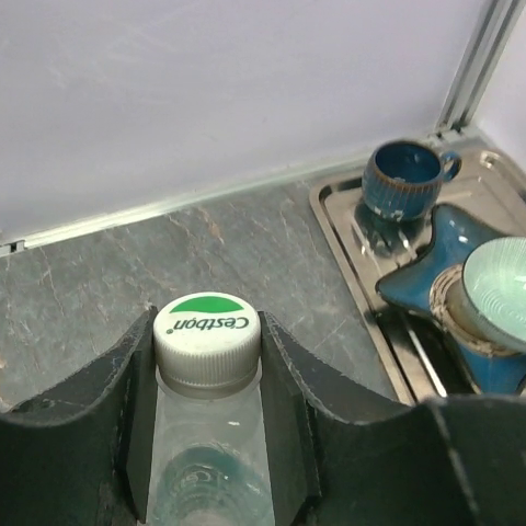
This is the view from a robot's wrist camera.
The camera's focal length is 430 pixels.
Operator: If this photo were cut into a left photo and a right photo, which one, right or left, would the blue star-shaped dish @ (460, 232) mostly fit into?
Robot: Right
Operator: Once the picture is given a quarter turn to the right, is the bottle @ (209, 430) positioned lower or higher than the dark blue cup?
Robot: Higher
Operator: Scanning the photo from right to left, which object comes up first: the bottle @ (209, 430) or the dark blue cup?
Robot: The dark blue cup
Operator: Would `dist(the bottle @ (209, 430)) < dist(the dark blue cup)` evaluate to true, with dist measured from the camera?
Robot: Yes
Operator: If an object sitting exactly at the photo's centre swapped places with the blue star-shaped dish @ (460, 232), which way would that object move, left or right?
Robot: Right
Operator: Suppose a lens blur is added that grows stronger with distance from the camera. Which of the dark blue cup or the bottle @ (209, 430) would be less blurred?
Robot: The bottle
